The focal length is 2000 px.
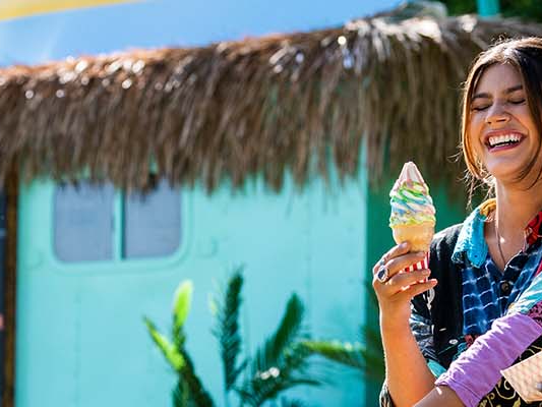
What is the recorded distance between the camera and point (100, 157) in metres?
8.63

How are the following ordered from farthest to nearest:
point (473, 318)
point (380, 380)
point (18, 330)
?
point (18, 330) → point (380, 380) → point (473, 318)

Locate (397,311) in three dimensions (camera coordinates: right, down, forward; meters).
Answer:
(0.18, 0.16, 2.94)

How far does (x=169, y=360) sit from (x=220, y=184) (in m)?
0.85

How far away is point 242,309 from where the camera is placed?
8.53 meters

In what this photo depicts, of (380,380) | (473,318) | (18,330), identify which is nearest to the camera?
(473,318)

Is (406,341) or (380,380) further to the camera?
(380,380)

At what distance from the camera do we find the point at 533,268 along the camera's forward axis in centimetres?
287

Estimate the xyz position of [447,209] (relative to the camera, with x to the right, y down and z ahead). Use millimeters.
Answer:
(719, 23, 8190)

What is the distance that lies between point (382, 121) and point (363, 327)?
809 mm

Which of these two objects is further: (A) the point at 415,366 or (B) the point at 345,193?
(B) the point at 345,193

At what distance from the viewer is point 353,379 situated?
26.7ft

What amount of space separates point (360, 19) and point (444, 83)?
0.59 meters

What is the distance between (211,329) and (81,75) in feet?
4.02

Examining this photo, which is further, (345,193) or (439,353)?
(345,193)

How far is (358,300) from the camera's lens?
26.4 feet

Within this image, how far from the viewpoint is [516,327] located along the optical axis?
2713 mm

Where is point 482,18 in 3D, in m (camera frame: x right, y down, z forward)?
(0.84, -0.74, 8.02)

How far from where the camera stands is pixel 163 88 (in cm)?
833

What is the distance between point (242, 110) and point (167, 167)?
510 mm

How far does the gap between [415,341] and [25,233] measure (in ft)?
20.7

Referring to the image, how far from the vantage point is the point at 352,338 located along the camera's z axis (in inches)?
318

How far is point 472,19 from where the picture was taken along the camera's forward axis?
26.2 ft
